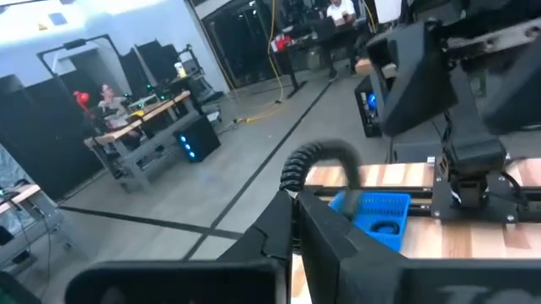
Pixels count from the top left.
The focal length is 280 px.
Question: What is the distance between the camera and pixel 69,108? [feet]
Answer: It's roughly 13.4 feet from the lens.

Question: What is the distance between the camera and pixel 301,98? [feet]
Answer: It's roughly 15.0 feet from the lens.

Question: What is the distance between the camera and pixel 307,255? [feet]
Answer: It's roughly 0.3 feet from the lens.

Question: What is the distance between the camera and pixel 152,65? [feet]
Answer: It's roughly 13.5 feet from the lens.

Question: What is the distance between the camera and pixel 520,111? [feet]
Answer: It's roughly 0.3 feet from the lens.

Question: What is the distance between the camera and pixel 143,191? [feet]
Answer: It's roughly 12.3 feet from the lens.

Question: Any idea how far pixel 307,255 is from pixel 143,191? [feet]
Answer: Roughly 13.4 feet in a straight line.

